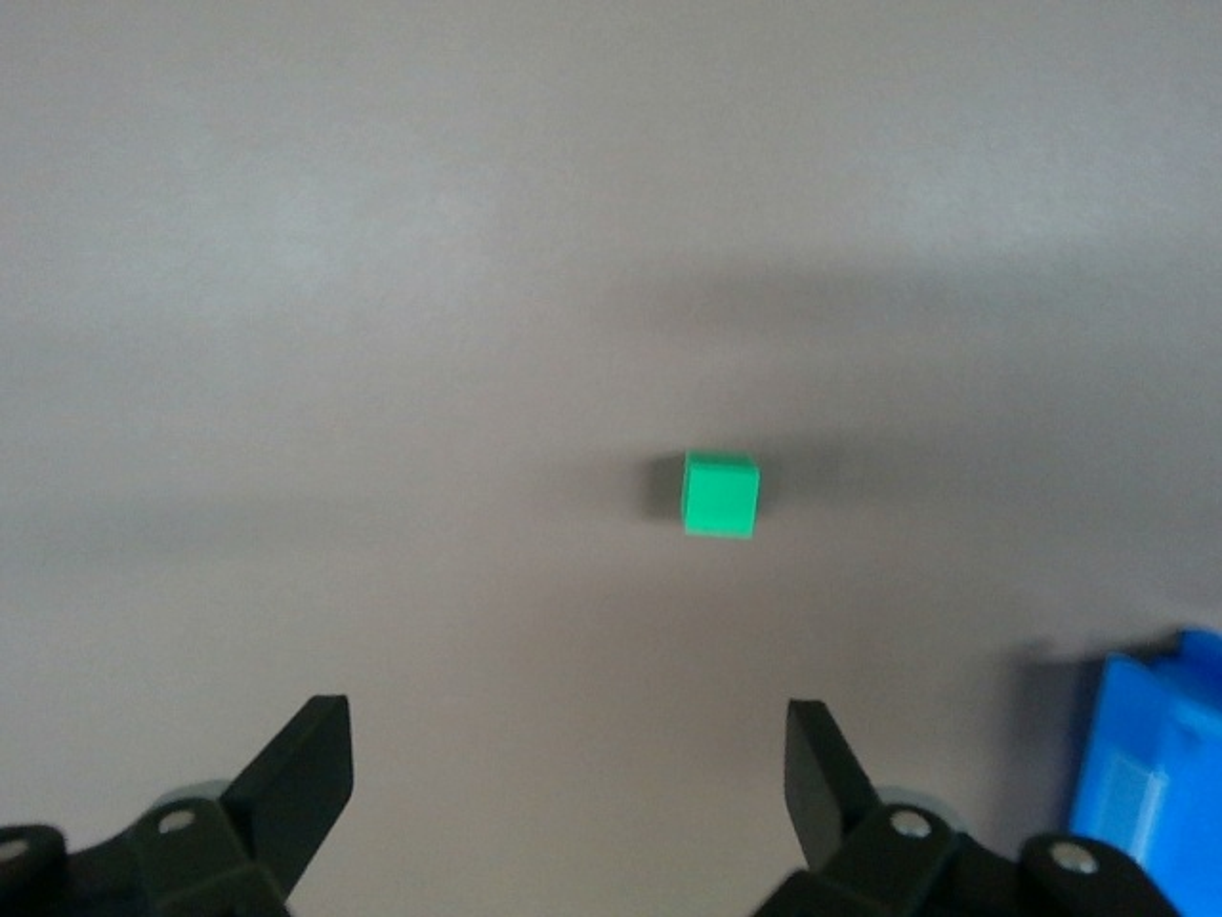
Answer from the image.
Operator: For the green cube at (718, 482), the stationary target, which direction must the blue bin at (1148, 801) be moved horizontally in the image?
Robot: left
Operator: Is the green cube at (718, 482) under 0.06m across? (yes/no)
Robot: yes
Operator: Ignoring horizontal offset, is the blue bin at (1148, 801) down or up from the green cube at (718, 482) in the frame?
Robot: down
